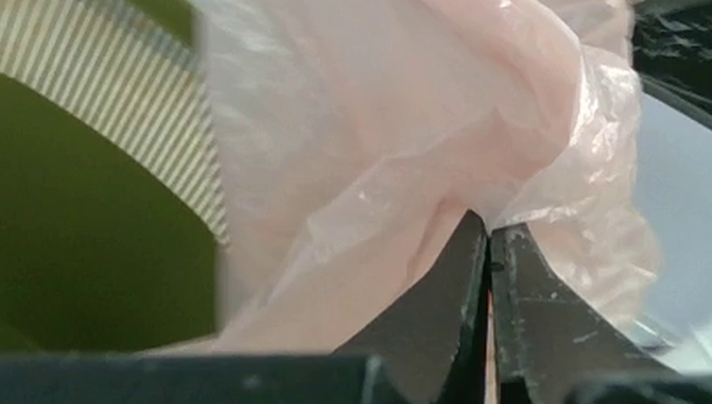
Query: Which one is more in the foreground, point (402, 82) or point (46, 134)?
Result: Point (402, 82)
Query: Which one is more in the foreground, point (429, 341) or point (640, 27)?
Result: Point (429, 341)
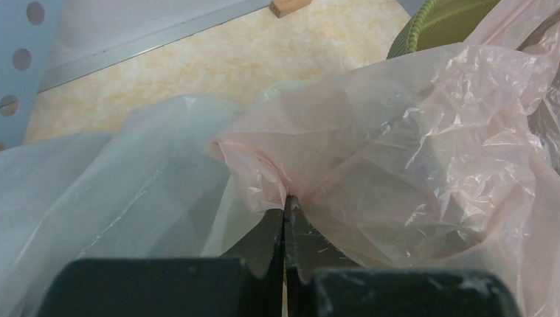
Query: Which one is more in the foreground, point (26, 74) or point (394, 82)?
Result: Point (394, 82)
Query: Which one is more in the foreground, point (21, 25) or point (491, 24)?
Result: Point (491, 24)
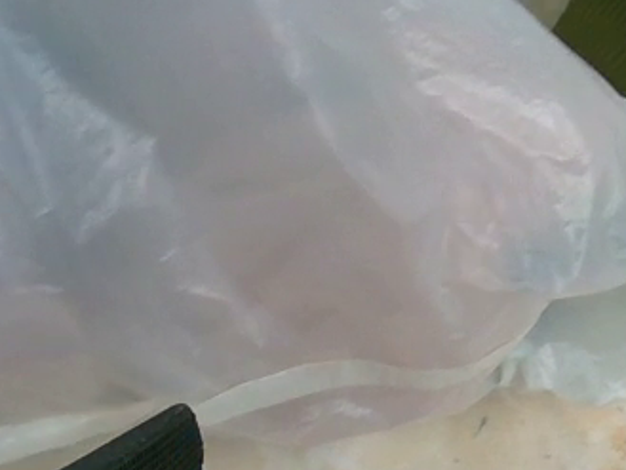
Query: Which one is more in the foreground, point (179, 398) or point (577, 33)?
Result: Point (179, 398)
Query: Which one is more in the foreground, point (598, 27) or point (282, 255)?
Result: Point (282, 255)
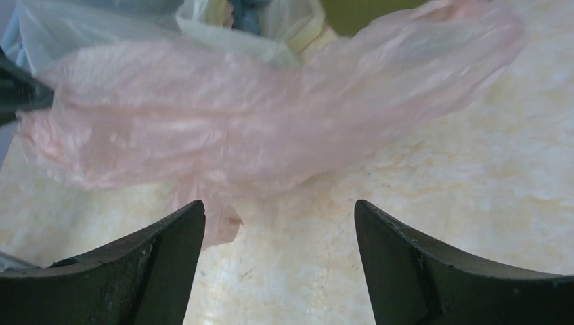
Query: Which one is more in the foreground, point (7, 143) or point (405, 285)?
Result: Point (405, 285)
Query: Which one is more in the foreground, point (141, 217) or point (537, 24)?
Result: Point (537, 24)
